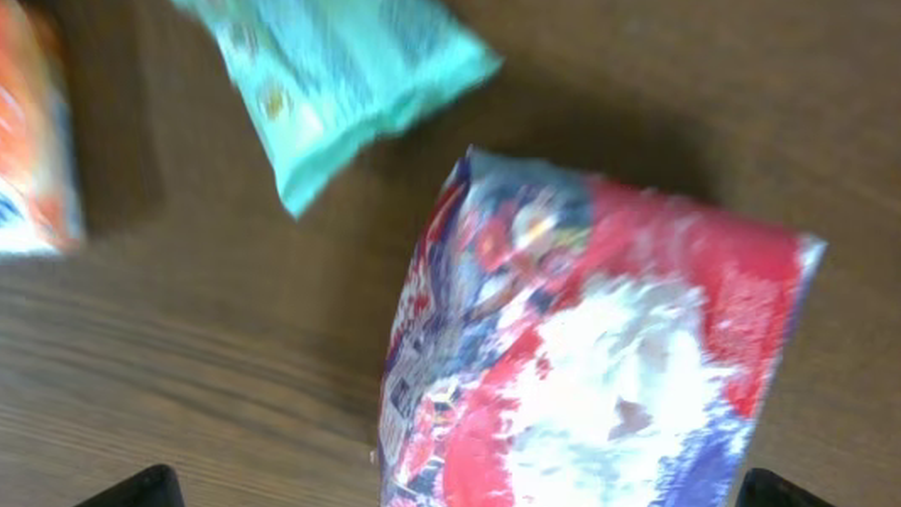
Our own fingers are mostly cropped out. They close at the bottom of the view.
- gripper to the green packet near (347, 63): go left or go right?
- Left, I think.
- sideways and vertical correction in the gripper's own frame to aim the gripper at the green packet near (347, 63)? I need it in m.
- The gripper should go 0.029 meters to the left and 0.067 meters up.
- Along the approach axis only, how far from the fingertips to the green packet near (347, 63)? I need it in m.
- About 0.090 meters along the axis.
